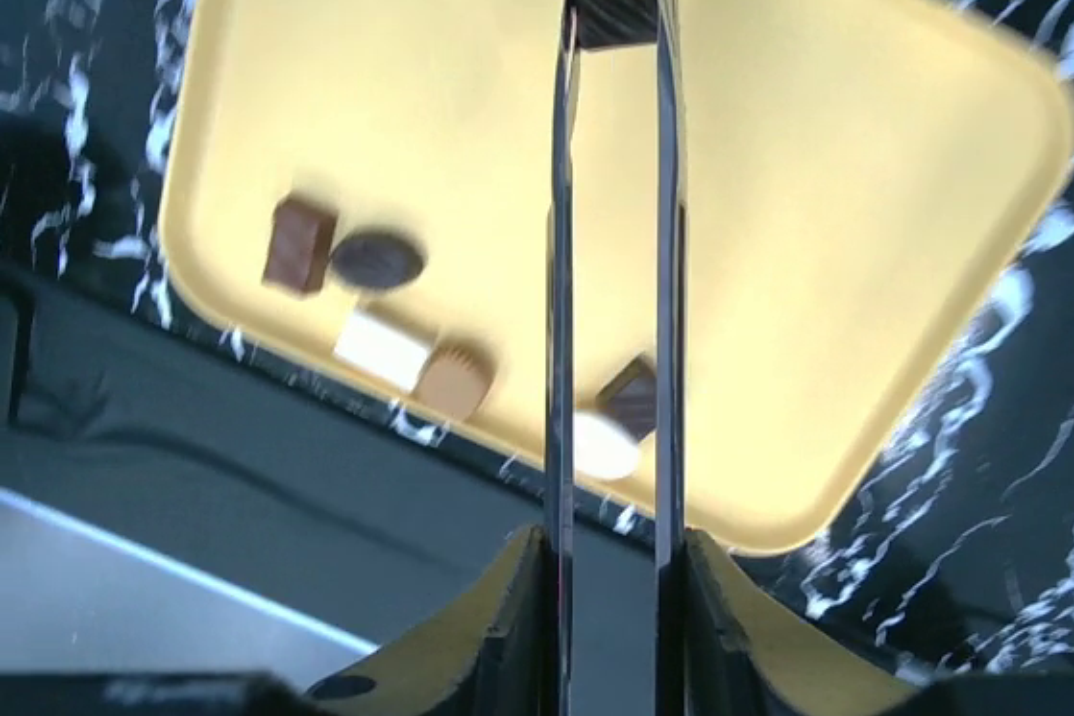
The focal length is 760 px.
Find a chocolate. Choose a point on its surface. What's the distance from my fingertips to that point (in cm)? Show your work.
Where the fingertips would meet: at (613, 545), depth ≈ 14.9 cm
Chocolate: at (373, 258), depth ≈ 29.6 cm
Ahead = object depth - fingertip depth = 29.6 - 14.9 = 14.7 cm
Right of the fingertips ≈ -9.6 cm
Down from the fingertips ≈ -9.4 cm
Distance = sqrt(ahead^2 + right^2 + down^2) = sqrt(14.7^2 + (-9.6)^2 + (-9.4)^2) = 19.9 cm
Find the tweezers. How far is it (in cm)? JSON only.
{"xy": [673, 640], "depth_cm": 12.4}
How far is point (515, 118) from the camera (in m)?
0.28
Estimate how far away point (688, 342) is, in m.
0.32
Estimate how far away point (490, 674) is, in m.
0.08
